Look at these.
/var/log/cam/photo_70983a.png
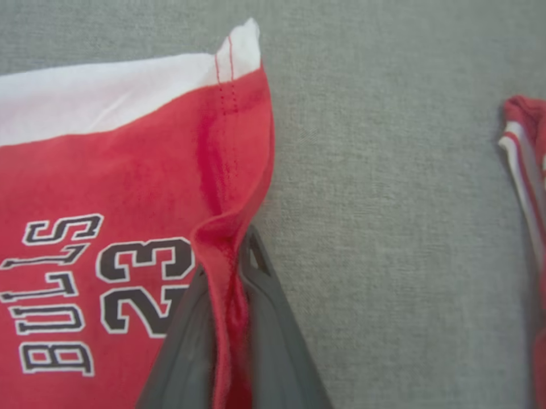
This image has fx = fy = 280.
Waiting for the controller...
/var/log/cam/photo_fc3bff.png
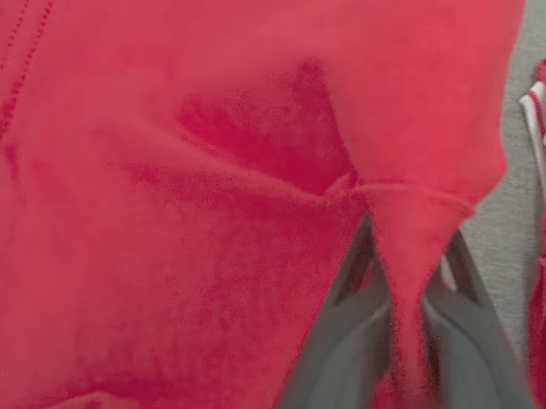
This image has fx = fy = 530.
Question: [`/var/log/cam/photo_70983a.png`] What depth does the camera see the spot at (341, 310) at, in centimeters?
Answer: Somewhere near 11.1 centimetres.

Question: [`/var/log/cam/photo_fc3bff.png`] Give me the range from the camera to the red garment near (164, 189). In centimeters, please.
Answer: 18.9 centimetres from the camera.

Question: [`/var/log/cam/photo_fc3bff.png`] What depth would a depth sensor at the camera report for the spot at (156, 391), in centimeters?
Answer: About 17.5 centimetres from the camera.

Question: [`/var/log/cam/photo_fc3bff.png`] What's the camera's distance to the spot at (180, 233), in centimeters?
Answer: 18.6 centimetres from the camera.

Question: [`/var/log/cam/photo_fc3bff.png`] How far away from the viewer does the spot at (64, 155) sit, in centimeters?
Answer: Approximately 19.6 centimetres.

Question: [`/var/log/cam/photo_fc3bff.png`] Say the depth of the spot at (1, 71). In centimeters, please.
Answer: Looks like 20.9 centimetres.

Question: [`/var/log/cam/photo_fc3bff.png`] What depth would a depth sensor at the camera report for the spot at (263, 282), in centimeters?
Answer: I'd estimate 17.7 centimetres.

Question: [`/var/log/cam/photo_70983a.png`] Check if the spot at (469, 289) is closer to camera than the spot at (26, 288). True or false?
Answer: False.

